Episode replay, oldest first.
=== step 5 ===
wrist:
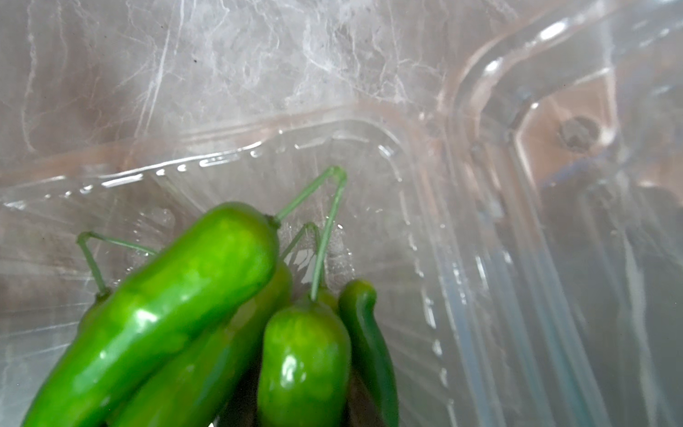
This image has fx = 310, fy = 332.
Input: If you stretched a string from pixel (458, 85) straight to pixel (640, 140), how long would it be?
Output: approx. 8 centimetres
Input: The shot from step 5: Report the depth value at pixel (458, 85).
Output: approx. 15 centimetres
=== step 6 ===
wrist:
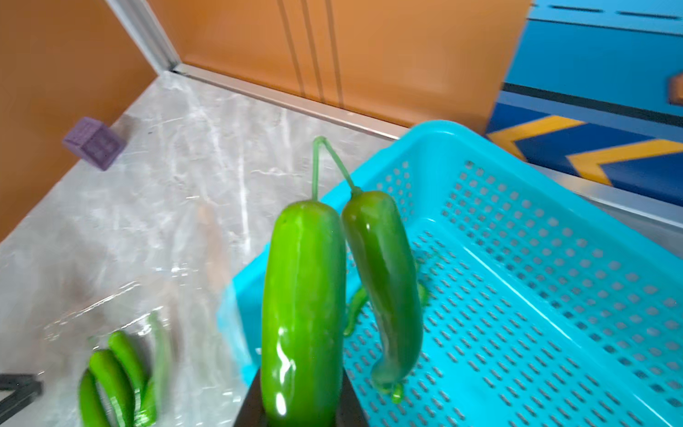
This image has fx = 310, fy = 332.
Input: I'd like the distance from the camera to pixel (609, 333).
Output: approx. 28 centimetres
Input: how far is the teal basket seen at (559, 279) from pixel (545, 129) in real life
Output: approx. 17 centimetres
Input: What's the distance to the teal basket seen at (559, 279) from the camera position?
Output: approx. 28 centimetres
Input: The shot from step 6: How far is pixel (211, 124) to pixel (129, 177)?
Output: approx. 16 centimetres
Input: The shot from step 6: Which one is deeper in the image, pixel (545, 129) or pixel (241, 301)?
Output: pixel (545, 129)
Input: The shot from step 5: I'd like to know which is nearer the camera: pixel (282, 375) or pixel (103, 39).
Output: pixel (282, 375)
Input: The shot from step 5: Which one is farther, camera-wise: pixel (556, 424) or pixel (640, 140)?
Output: pixel (640, 140)
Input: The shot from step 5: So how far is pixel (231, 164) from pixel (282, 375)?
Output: approx. 9 centimetres
